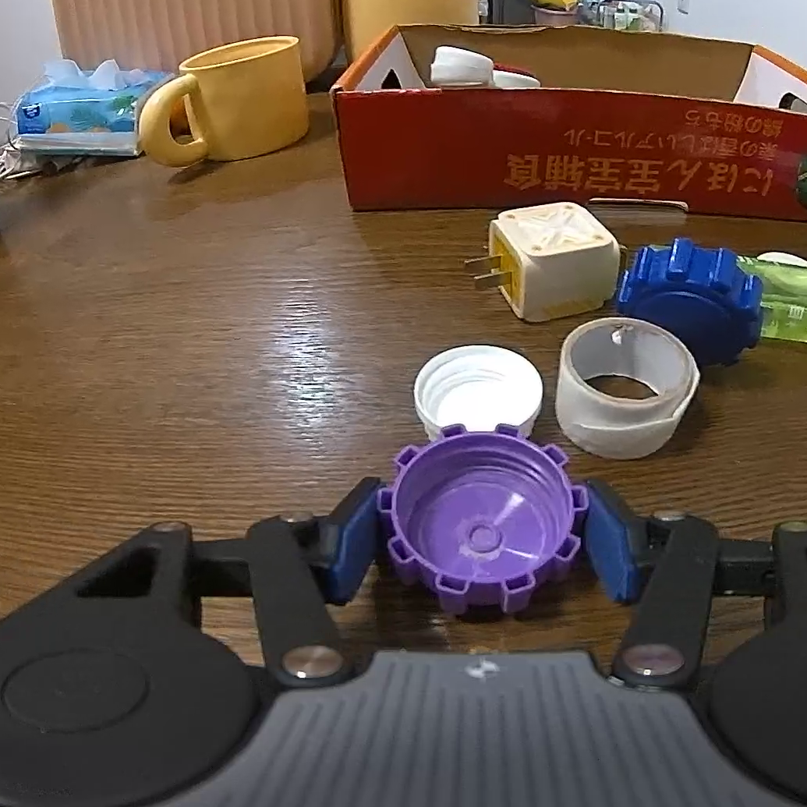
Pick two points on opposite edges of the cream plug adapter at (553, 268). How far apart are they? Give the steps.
Physical span ≈ 4.9 cm
Edge pixels: (544, 205), (561, 318)
Apparent span = √((561 - 544)² + (318 - 205)²) = 114 px
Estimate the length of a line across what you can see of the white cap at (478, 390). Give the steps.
Physical span ≈ 4.1 cm
Edge pixels: (412, 394), (542, 387)
Apparent span = √((542 - 412)² + (394 - 387)²) = 130 px
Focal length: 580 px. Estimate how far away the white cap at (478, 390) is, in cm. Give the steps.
Depth = focal length × physical span / apparent span = 580 × 4.1 / 130 = 18.3 cm
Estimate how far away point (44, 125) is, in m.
0.37
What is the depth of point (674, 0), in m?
1.68
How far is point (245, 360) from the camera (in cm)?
21.9
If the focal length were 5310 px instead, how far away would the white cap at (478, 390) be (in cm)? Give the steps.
Depth = focal length × physical span / apparent span = 5310 × 4.1 / 130 = 167.5 cm
